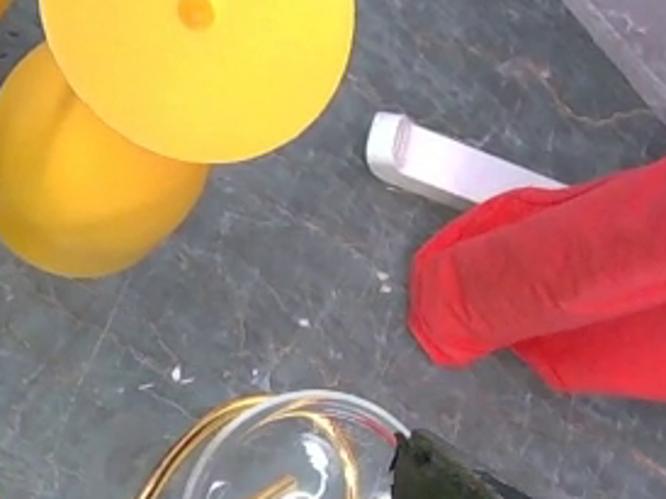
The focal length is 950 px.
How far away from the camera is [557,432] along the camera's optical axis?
0.562 metres

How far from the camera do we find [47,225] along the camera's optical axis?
0.306 metres

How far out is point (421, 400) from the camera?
20.87 inches

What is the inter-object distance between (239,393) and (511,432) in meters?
0.162

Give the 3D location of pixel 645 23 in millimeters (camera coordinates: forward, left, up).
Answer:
(598, -175, 127)

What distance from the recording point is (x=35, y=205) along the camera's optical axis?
0.300m

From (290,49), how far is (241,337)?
11.08 inches

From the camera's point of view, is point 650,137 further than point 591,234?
Yes

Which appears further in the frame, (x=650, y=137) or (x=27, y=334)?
(x=650, y=137)

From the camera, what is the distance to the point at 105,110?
0.209m

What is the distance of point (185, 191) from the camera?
31.5 cm

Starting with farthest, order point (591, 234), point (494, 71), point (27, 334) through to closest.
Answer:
1. point (494, 71)
2. point (27, 334)
3. point (591, 234)

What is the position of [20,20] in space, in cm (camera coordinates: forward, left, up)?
(47.7, 15.9, 11.7)

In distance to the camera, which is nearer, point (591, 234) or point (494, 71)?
point (591, 234)

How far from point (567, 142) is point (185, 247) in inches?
9.66

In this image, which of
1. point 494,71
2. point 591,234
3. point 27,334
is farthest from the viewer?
point 494,71

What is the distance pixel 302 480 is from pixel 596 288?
189mm

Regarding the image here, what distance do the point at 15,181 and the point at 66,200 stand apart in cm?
2.2

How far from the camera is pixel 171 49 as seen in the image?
0.220 meters

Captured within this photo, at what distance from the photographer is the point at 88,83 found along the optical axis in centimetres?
20.8

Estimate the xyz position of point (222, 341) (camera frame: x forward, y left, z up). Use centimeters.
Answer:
(48.9, 5.7, -4.8)

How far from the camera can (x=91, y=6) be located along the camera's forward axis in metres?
0.211

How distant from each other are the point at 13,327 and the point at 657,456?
0.381 meters
